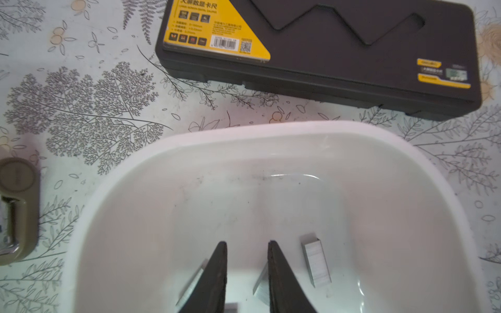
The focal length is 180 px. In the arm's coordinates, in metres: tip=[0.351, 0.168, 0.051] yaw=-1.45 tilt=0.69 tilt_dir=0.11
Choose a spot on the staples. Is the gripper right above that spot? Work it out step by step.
Staples: at (316, 260)
Where the gripper would land: (244, 237)
Offset right in the picture ≈ 0.051 m
Offset up in the picture ≈ -0.014 m
Picture right, in the arm's axes = (cos(yaw), sin(yaw)) = (cos(-1.45), sin(-1.45)) = (0.121, -0.993)
Picture up, in the arm's axes = (-sin(yaw), cos(yaw)) = (0.993, 0.121)
Move = offset right * picture right + offset up * picture up = 0.051 * (0.121, -0.993) + (-0.014) * (0.993, 0.121) = (-0.008, -0.052) m
Target = tip + move = (0.351, 0.168) + (-0.008, -0.052) = (0.343, 0.116) m
Length of the move = sqrt((-0.008)^2 + (-0.052)^2) = 0.053 m
Lined up (within 0.02 m)? 0.053 >= 0.02, so no
